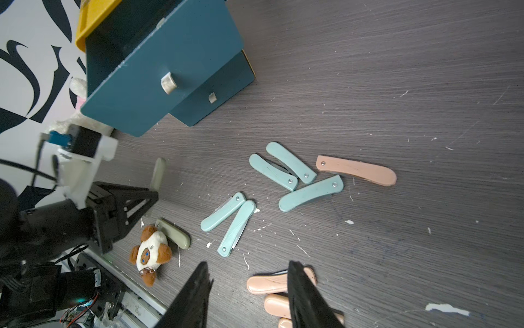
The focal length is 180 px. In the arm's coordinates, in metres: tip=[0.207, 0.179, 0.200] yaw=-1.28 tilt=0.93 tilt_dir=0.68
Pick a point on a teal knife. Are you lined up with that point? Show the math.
Teal knife: pixel (233, 203)
Where the gripper would land if lowered straight down: (316, 253)
Offset right in the picture ≈ -0.131 m
Offset up in the picture ≈ 0.073 m
Picture right, in the arm's axes = (cos(yaw), sin(yaw)) = (cos(-1.28), sin(-1.28)) = (0.287, -0.958)
Picture up, in the arm's axes = (-sin(yaw), cos(yaw)) = (0.958, 0.287)
Move = offset right × picture right + offset up × picture up = -0.131 × (0.287, -0.958) + 0.073 × (0.958, 0.287) = (0.032, 0.146) m
New position = tip + move = (0.207, 0.179) + (0.032, 0.146) = (0.239, 0.325) m
Length of the move = √(0.032² + 0.146²) = 0.149 m
Lined up (within 0.02 m)? 0.149 ≥ 0.02, so no
